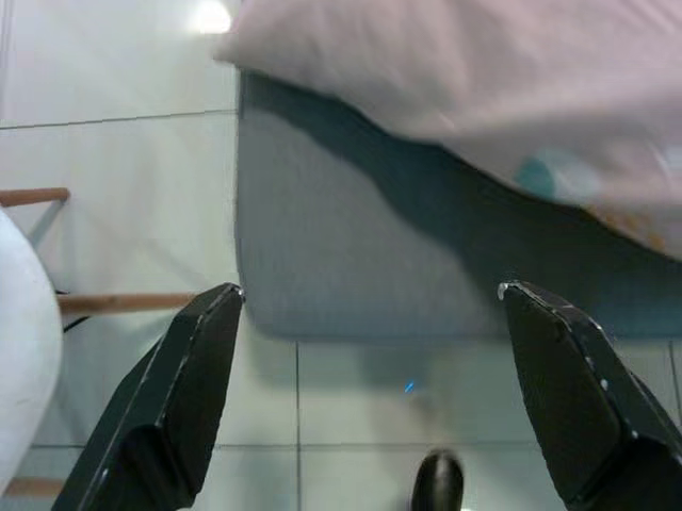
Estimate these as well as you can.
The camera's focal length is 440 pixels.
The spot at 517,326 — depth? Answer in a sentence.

The range from the camera to the spot at 517,326 is 104 millimeters.

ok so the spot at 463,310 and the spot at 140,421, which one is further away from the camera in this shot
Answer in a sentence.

Depth comparison of the spot at 463,310 and the spot at 140,421: the farther is the spot at 463,310.

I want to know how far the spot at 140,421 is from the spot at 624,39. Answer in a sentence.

The 3D distance between the spot at 140,421 and the spot at 624,39 comes to 297 millimeters.

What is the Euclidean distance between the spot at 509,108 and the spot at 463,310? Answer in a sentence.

The Euclidean distance from the spot at 509,108 to the spot at 463,310 measures 159 millimeters.

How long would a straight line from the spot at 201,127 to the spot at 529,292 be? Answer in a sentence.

distance from the spot at 201,127 to the spot at 529,292 is roughly 876 millimeters

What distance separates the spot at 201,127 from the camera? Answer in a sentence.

The distance between the lens and the spot at 201,127 is 870 millimeters.

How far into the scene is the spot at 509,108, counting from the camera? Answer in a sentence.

The distance between the lens and the spot at 509,108 is 282 millimeters.

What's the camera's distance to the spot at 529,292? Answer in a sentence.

The spot at 529,292 lies at roughly 101 millimeters from the camera.

